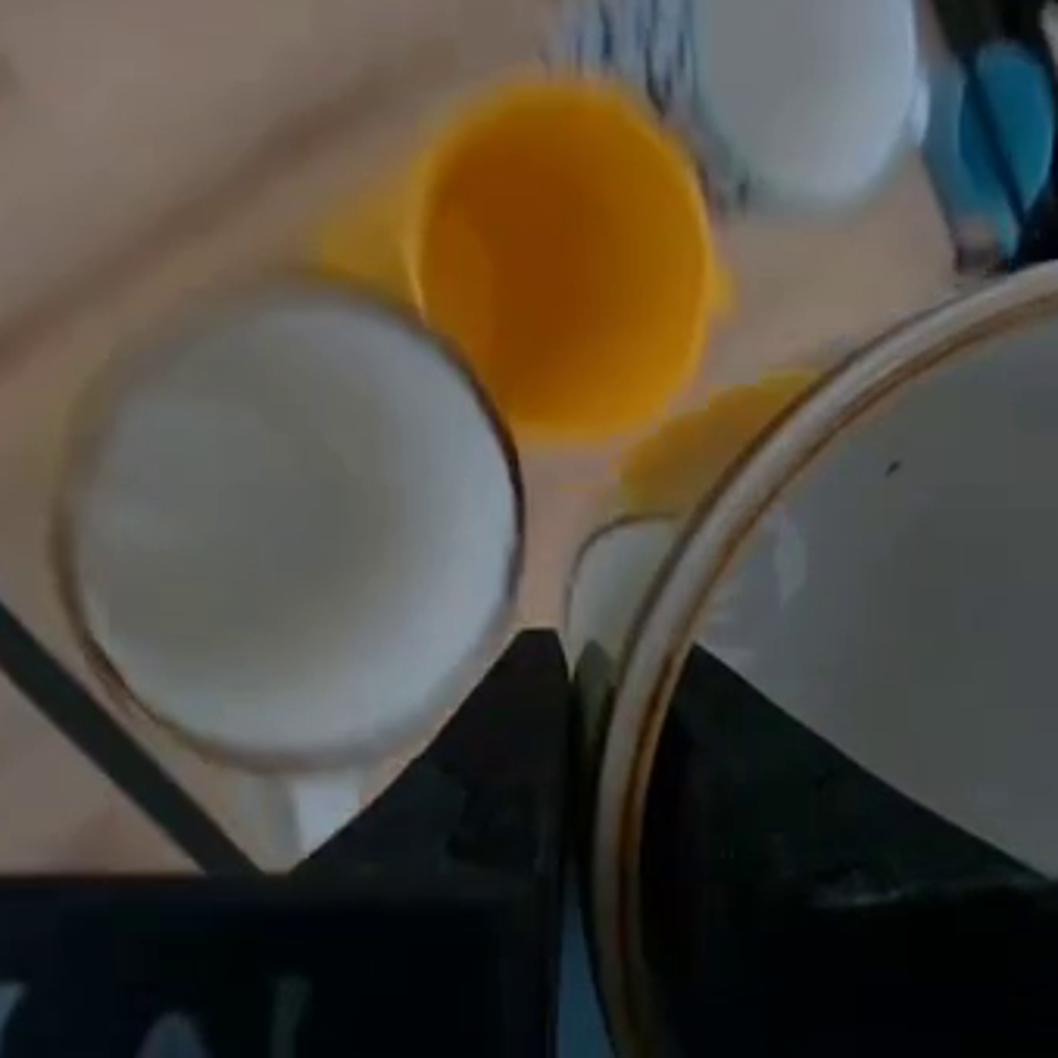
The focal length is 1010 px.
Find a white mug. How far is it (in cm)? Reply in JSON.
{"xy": [291, 510], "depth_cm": 20.0}
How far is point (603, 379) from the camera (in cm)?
28.1
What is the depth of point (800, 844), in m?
0.063
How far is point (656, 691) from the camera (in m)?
0.086
